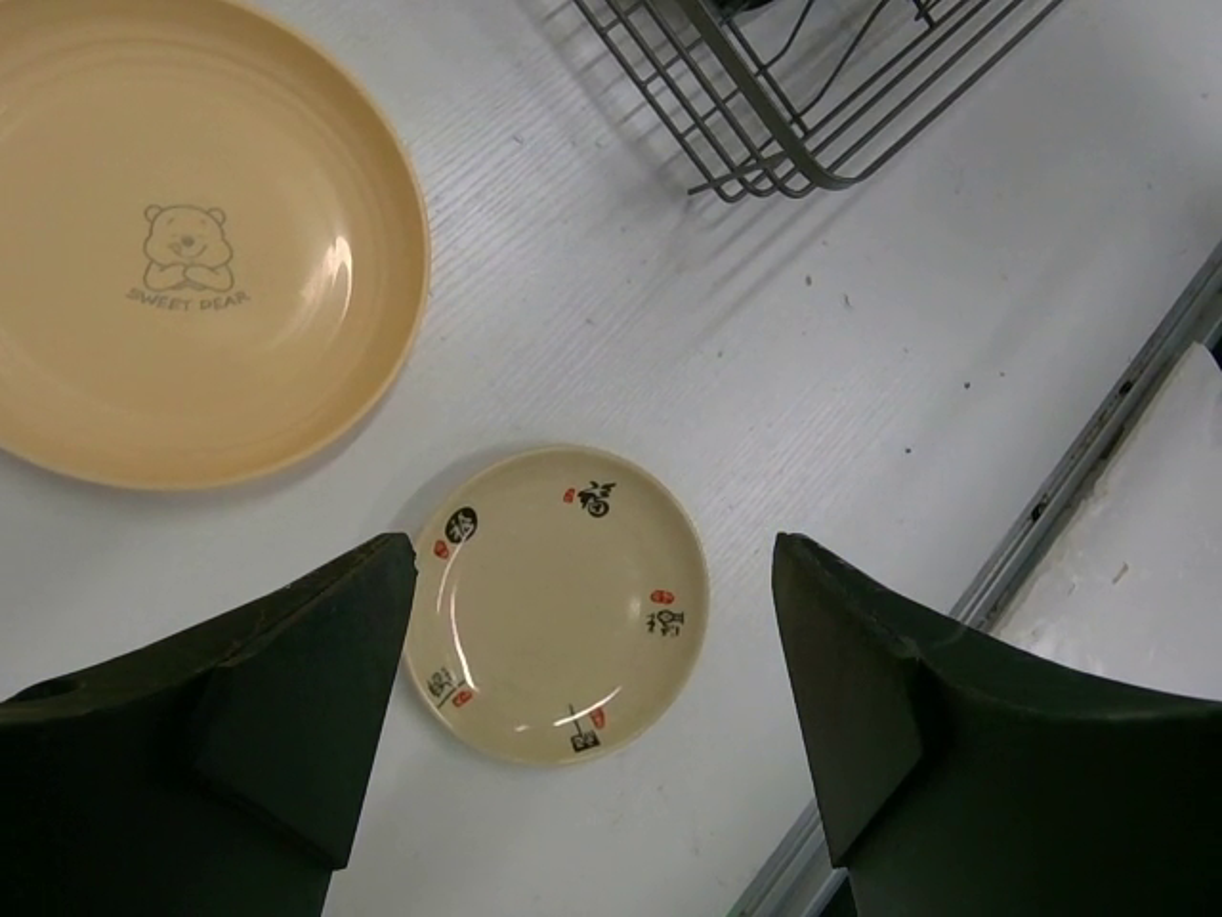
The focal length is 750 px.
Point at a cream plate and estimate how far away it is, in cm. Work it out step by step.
Pixel: (558, 650)
Edges: (540, 764), (578, 447)
Apparent span = sqrt((578 - 540)^2 + (764 - 447)^2) = 319 px
True span ≈ 15.3 cm
Depth = focal length * true span / apparent span = 750 * 15.3 / 319 = 36.0 cm
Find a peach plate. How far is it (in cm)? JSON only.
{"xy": [191, 247], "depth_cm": 31.1}
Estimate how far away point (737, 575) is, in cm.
40.3
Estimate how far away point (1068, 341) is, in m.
0.49
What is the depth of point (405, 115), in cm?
34.4
